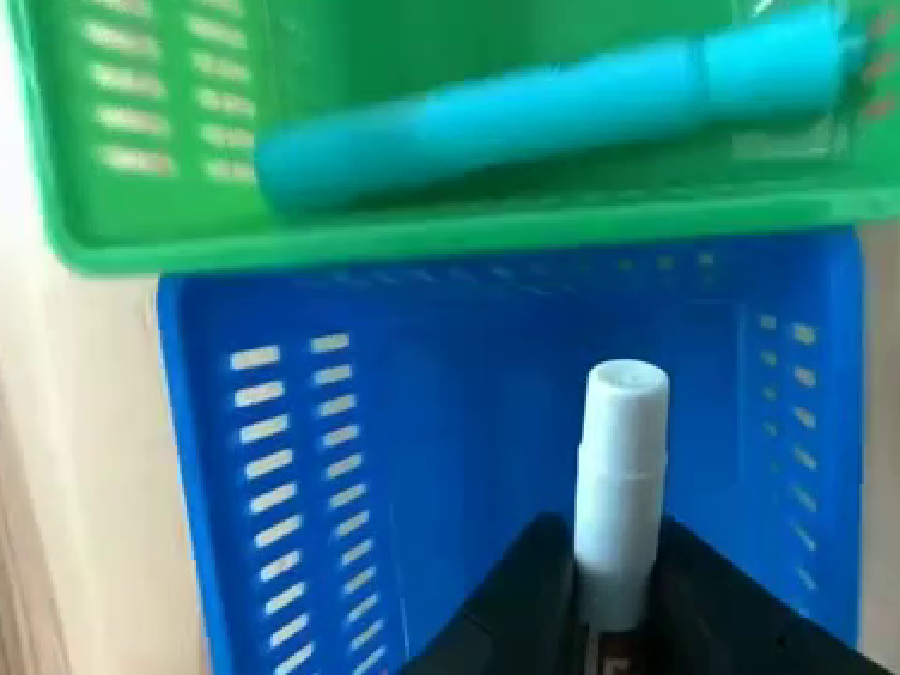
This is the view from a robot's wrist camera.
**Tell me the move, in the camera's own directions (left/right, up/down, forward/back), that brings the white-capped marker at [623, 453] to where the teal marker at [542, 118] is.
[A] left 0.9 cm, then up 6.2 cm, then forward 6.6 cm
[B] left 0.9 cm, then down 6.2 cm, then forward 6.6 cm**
[A]

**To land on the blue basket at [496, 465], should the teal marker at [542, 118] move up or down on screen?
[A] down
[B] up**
[A]

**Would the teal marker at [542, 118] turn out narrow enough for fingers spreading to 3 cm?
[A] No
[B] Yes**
[B]

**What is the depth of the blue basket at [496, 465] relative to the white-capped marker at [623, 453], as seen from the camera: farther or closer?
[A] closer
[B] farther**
[B]

